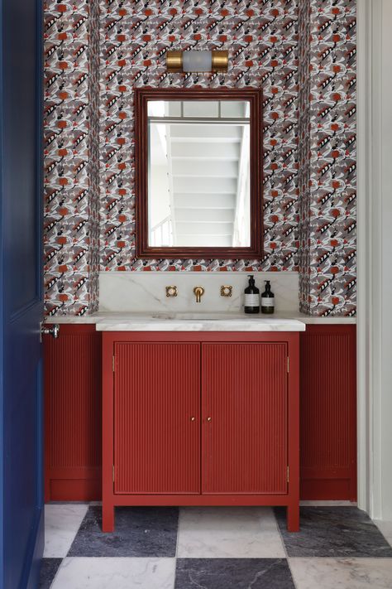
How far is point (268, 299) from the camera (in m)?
3.160
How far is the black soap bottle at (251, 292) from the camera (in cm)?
316.6
